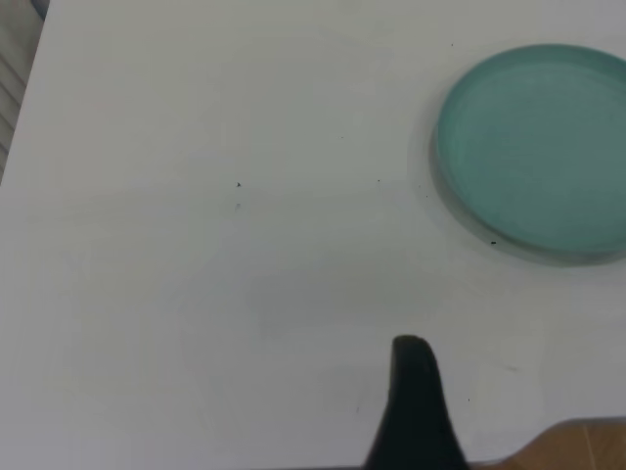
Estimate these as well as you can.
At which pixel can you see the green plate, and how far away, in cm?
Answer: (538,151), 49.9 cm
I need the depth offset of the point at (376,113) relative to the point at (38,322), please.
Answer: 7.0 cm
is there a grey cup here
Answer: nope
